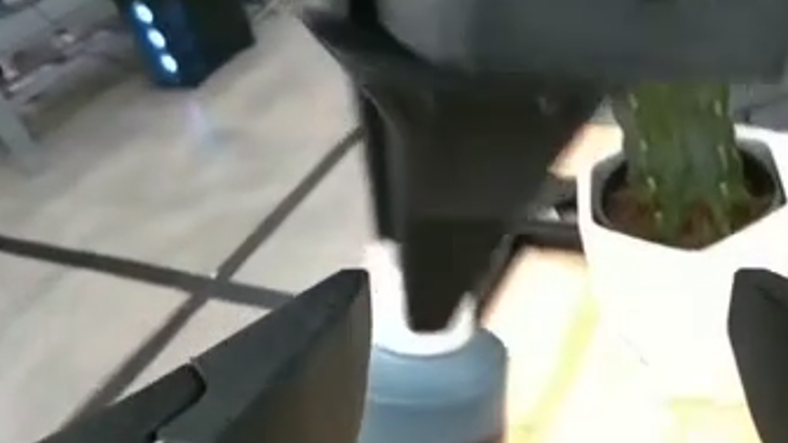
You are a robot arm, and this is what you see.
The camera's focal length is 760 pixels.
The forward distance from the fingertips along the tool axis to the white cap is 2.8 inches.
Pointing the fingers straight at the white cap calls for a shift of 1.4 inches left and 1.9 inches down.
